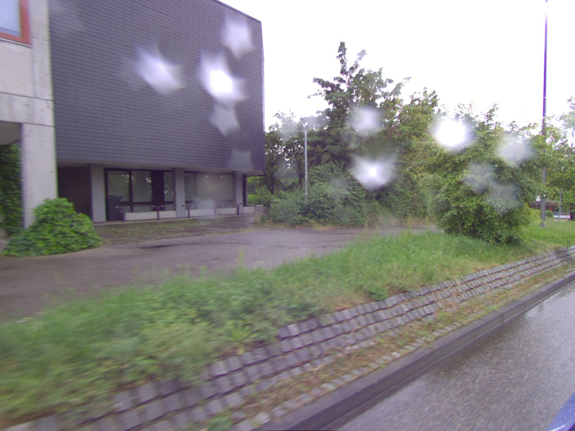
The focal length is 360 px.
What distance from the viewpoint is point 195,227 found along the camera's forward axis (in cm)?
1286

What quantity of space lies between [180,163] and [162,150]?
3.89ft

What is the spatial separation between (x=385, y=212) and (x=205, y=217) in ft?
28.1

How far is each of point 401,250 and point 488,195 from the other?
3724mm

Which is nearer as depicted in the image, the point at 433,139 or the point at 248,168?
the point at 433,139

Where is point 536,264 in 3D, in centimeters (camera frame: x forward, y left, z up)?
(763, -548, -104)

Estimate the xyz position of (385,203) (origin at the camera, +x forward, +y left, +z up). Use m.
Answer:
(18.05, -5.00, 0.60)

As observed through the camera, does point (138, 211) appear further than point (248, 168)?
No

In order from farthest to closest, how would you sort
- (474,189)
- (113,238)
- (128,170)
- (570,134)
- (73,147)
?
(570,134)
(128,170)
(73,147)
(113,238)
(474,189)

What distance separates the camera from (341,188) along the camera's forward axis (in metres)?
14.4

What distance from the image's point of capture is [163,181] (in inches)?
785

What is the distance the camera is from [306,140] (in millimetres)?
16029

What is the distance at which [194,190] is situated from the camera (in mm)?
21449

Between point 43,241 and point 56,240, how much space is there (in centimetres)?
22

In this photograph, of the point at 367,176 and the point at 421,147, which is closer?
the point at 421,147

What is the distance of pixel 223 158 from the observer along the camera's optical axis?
17.7 m

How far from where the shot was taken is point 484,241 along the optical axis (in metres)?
7.65

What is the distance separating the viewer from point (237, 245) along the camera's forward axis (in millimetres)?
8180

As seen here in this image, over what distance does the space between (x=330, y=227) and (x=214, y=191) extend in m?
11.2

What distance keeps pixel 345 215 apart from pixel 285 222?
7.96 ft

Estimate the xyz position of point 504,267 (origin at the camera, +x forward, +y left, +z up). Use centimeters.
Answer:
(668, -417, -95)

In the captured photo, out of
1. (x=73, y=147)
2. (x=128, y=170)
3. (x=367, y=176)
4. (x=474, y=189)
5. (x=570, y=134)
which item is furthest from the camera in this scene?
(x=570, y=134)

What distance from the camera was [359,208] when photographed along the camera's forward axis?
578 inches
